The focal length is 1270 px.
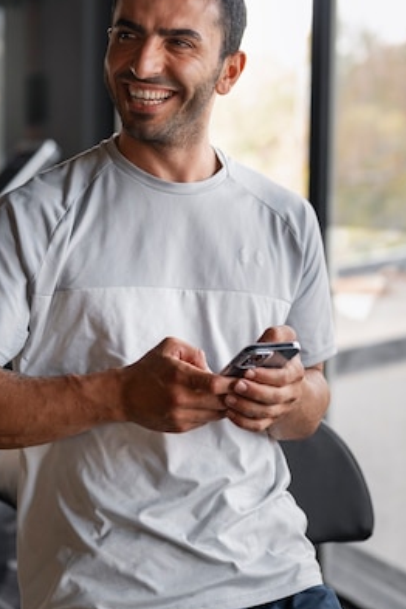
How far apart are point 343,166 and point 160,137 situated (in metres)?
2.38

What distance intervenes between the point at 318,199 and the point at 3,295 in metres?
2.48

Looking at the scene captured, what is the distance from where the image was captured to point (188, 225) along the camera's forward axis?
170cm

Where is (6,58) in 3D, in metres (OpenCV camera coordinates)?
(-1.13, -1.42, 7.30)

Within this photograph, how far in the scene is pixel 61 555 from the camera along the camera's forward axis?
5.33 ft

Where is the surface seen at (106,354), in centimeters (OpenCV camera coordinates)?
(-12, 6, 162)

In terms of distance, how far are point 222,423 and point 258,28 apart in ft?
9.73

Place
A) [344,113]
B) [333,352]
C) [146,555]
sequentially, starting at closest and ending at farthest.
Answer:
[146,555]
[333,352]
[344,113]

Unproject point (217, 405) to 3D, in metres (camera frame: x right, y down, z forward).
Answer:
(0.02, 0.12, 1.54)

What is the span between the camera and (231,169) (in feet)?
5.85

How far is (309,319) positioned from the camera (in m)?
1.84

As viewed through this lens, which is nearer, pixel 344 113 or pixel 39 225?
pixel 39 225

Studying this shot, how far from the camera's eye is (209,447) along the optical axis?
64.9 inches

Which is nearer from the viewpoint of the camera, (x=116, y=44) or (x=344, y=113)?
(x=116, y=44)

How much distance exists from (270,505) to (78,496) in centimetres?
27

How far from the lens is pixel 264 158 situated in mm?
4534

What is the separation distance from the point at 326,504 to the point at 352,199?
85.7 inches

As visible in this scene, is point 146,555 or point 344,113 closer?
point 146,555

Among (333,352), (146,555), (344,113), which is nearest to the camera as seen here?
(146,555)

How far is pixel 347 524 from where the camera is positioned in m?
1.97

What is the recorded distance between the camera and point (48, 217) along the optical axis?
5.35 ft

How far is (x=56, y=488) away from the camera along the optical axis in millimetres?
1638

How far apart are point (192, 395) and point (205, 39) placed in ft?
1.62
